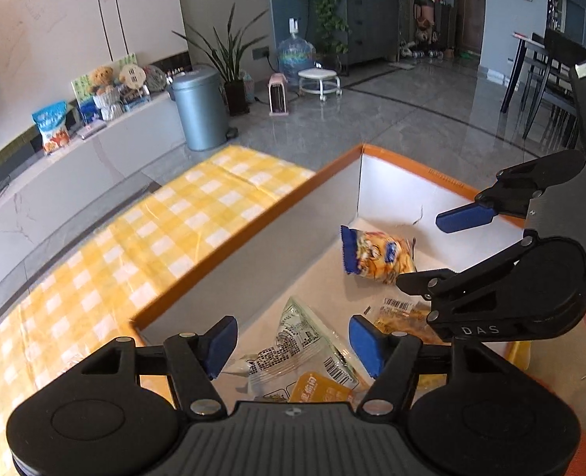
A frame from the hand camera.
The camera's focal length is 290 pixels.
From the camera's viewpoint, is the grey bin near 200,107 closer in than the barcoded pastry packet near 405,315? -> no
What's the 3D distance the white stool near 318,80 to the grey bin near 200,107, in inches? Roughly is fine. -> 35 in
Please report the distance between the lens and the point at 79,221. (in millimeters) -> 1119 mm
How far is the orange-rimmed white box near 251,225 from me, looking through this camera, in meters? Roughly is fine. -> 0.23 m
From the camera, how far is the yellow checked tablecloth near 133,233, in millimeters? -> 394 mm
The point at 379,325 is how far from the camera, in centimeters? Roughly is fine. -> 25 cm
